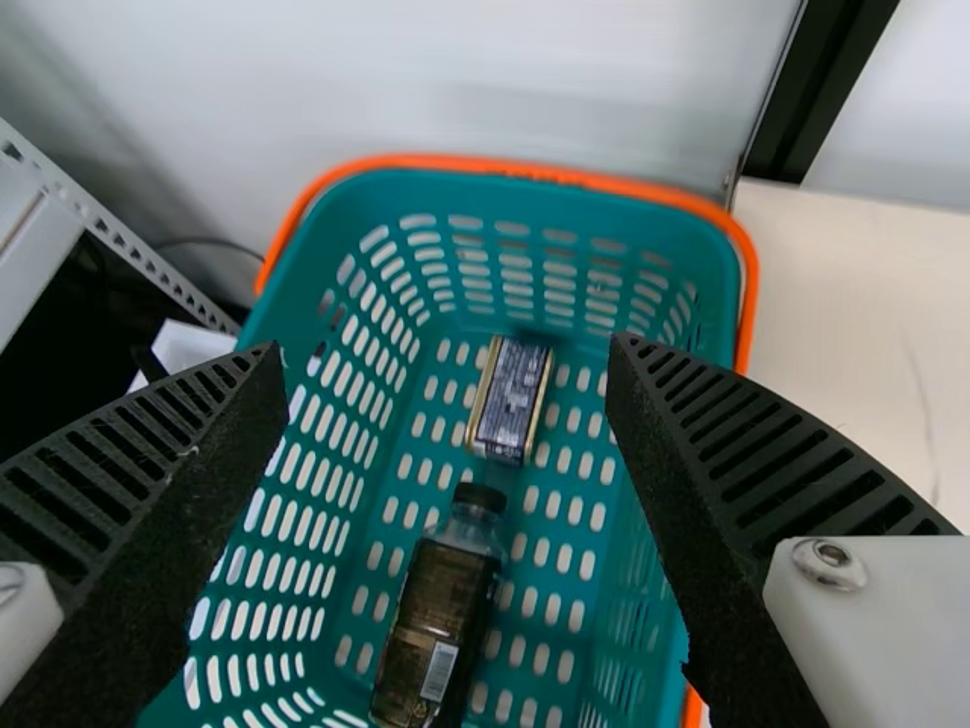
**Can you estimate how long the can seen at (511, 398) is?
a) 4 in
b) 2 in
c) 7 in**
a

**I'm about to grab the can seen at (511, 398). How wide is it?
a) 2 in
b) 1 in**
a

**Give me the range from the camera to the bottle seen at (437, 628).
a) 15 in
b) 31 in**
a

